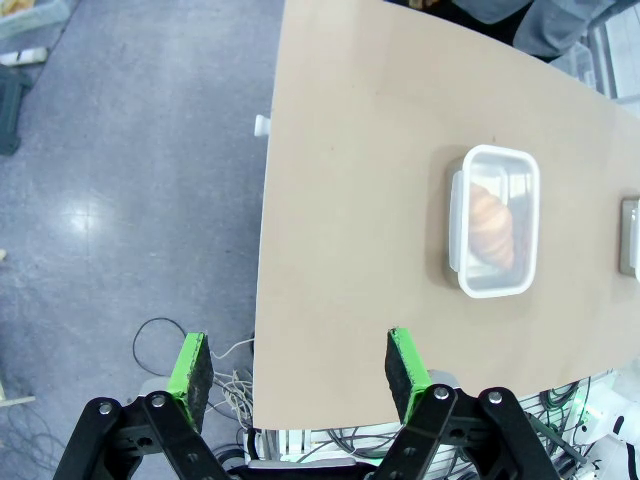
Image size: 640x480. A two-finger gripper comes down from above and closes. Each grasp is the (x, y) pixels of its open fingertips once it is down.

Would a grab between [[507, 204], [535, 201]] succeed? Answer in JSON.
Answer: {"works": true}

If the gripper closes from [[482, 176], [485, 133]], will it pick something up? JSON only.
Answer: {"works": true}

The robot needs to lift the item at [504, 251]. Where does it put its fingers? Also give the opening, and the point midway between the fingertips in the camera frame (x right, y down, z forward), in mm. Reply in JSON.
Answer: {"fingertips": [[433, 199], [470, 211]], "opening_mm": 61, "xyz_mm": [183, -55, 446]}

